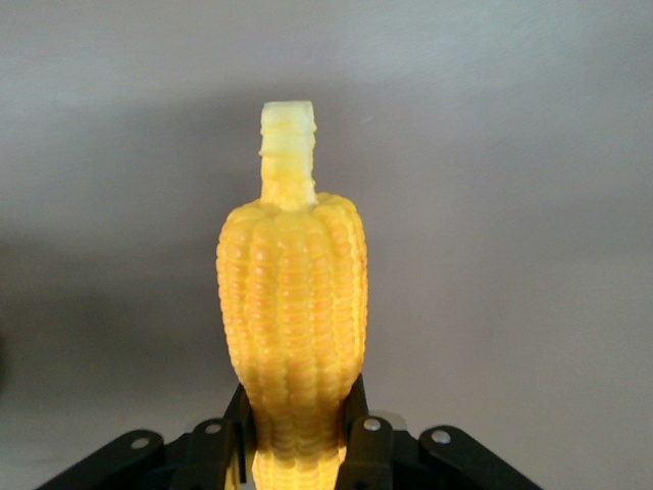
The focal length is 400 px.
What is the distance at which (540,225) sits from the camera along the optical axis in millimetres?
277

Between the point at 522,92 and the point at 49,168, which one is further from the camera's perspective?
the point at 49,168

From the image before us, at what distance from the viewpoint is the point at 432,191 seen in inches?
10.78

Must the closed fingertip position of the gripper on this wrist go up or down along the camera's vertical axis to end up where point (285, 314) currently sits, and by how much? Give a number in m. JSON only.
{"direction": "up", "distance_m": 0.039}

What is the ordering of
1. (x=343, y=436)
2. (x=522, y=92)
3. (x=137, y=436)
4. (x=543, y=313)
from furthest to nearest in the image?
(x=543, y=313) → (x=522, y=92) → (x=343, y=436) → (x=137, y=436)

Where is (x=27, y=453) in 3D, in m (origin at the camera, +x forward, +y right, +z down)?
(0.414, -0.319, 0.218)

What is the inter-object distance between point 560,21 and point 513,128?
62 mm

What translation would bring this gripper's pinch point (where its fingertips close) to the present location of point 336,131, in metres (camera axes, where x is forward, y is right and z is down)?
(0.098, 0.016, -0.136)

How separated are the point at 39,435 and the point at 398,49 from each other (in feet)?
1.606

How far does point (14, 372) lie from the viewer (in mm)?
369

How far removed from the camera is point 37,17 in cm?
24.8

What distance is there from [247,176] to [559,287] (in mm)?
245

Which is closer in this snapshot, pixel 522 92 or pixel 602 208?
pixel 522 92

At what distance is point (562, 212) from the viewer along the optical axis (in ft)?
0.894

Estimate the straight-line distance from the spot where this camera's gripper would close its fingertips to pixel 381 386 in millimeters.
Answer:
199

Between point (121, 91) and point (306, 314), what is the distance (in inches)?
9.10

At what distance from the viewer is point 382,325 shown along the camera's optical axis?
12.58 inches

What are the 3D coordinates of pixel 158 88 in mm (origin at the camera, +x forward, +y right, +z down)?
(260, -113, -105)

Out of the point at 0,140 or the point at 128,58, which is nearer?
the point at 128,58

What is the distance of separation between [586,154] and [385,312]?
0.582ft

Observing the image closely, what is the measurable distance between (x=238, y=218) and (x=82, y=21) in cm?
22.3

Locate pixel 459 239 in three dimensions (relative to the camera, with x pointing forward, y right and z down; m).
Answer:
(0.286, 0.095, -0.005)

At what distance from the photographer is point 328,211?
0.409 ft

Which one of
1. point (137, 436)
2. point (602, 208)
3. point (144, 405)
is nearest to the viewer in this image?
point (137, 436)

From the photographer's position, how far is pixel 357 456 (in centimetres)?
9.7

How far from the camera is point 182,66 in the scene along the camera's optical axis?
0.831 ft

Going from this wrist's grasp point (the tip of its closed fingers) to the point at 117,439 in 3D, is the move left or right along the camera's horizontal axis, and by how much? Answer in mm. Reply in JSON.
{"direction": "left", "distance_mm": 48}
